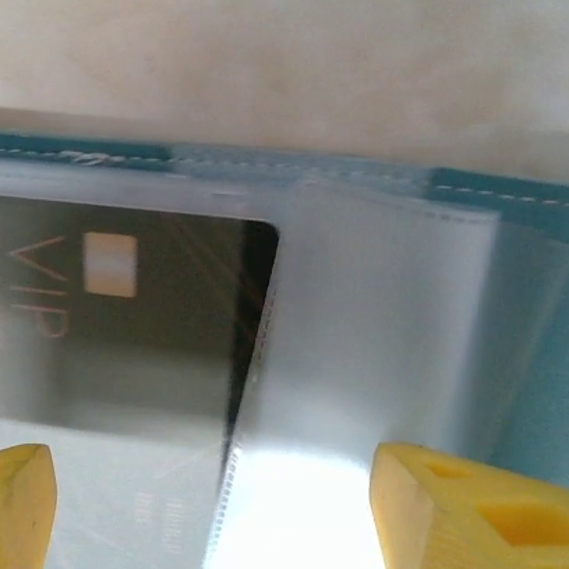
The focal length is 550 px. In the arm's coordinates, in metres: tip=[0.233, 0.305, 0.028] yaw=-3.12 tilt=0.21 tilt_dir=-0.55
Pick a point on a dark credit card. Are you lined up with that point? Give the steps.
Dark credit card: pixel (113, 325)
Where the gripper would land: (224, 429)
Offset right in the picture ≈ -0.020 m
Offset up in the picture ≈ 0.021 m
Picture right, in the arm's axes = (cos(yaw), sin(yaw)) = (cos(-3.12), sin(-3.12)) = (-1.000, -0.022)
Picture up, in the arm's axes = (-sin(yaw), cos(yaw)) = (0.022, -1.000)
Move = offset right × picture right + offset up × picture up = -0.020 × (-1.000, -0.022) + 0.021 × (0.022, -1.000) = (0.020, -0.021) m
Target = tip + move = (0.233, 0.305) + (0.020, -0.021) = (0.253, 0.284) m
Distance to move = √(0.020² + (-0.021)²) = 0.029 m
Lined up (within 0.02 m)? 0.029 ≥ 0.02, so no
